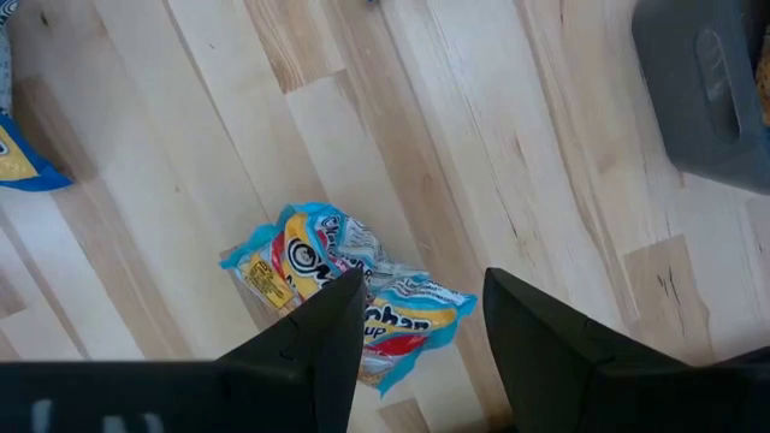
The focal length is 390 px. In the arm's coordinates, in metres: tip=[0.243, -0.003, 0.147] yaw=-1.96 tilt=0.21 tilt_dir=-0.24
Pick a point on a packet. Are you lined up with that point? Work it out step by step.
Packet: at (301, 251)
Spot straight below the gripper: (411, 212)
Error right in the image ≈ -0.058 m
Error up in the image ≈ -0.012 m
Image right, in the arm's axes = (cos(yaw), sin(yaw)) = (cos(-1.96), sin(-1.96)) = (-0.379, -0.925)
Image up, in the arm's axes = (-sin(yaw), cos(yaw)) = (0.925, -0.379)
Move = error right · image right + error up · image up = -0.058 · (-0.379, -0.925) + (-0.012) · (0.925, -0.379) = (0.011, 0.058) m
Goal = tip + move = (0.243, -0.003) + (0.011, 0.058) = (0.254, 0.055) m
Length of the move = √(0.011² + 0.058²) = 0.059 m
Lined up (within 0.02 m)? 0.059 ≥ 0.02, so no
